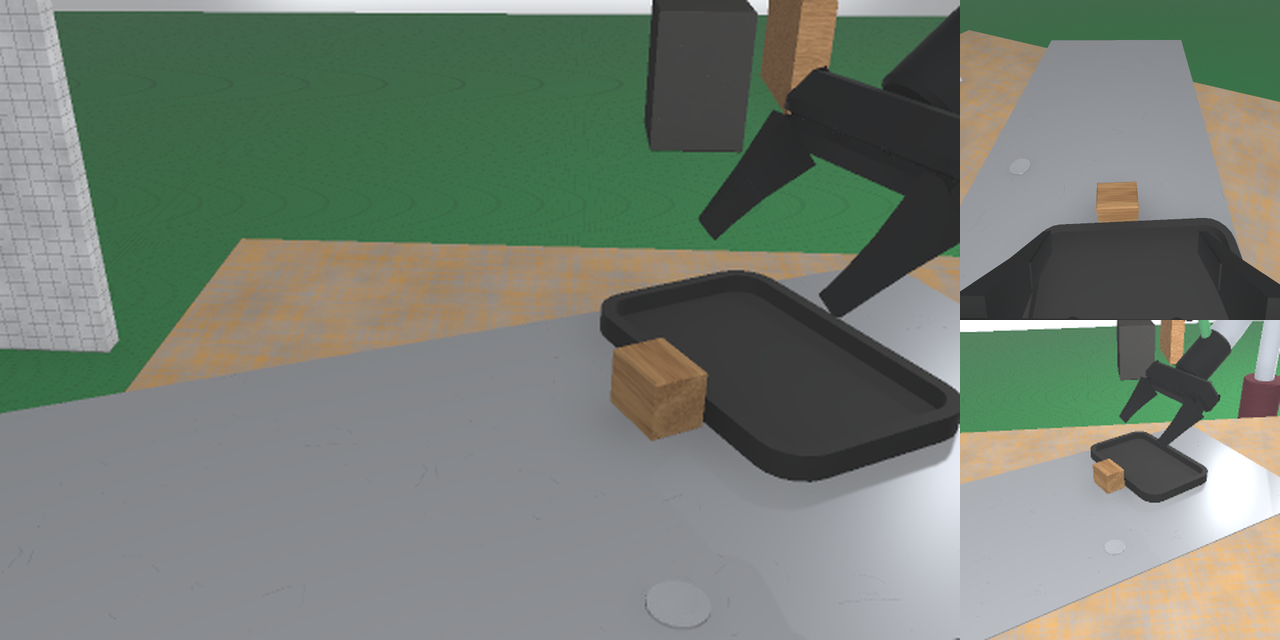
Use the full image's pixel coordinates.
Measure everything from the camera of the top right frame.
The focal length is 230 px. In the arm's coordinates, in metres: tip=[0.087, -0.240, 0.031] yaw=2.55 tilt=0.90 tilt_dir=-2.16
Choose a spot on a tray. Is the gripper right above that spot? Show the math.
Tray: at (1129, 272)
Where the gripper would land if lowered vertically: (1125, 270)
Error right in the image ≈ 0.005 m
Error up in the image ≈ -0.002 m
Image right, in the arm's axes = (cos(yaw), sin(yaw)) = (cos(2.55), sin(2.55)) = (-0.830, 0.558)
Image up, in the arm's axes = (-sin(yaw), cos(yaw)) = (-0.558, -0.830)
Move = error right · image right + error up · image up = 0.005 · (-0.830, 0.558) + (-0.002) · (-0.558, -0.830) = (-0.003, 0.004) m
Target = tip + move = (0.087, -0.240) + (-0.003, 0.004) = (0.084, -0.236) m
Length of the move = √((-0.003)² + 0.004²) = 0.005 m
Lined up (within 0.02 m)? 0.005 < 0.02, so yes
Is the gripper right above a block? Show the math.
Block: at (1117, 202)
Where the gripper would land if lowered vertically: (1125, 270)
Error right in the image ≈ -0.006 m
Error up in the image ≈ 0.050 m
Image right, in the arm's axes = (cos(yaw), sin(yaw)) = (cos(2.55), sin(2.55)) = (-0.830, 0.558)
Image up, in the arm's axes = (-sin(yaw), cos(yaw)) = (-0.558, -0.830)
Move = error right · image right + error up · image up = -0.006 · (-0.830, 0.558) + 0.050 · (-0.558, -0.830) = (-0.023, -0.045) m
Target = tip + move = (0.087, -0.240) + (-0.023, -0.045) = (0.064, -0.285) m
Length of the move = √((-0.023)² + (-0.045)²) = 0.051 m
Lined up (within 0.02 m)? 0.051 ≥ 0.02, so no
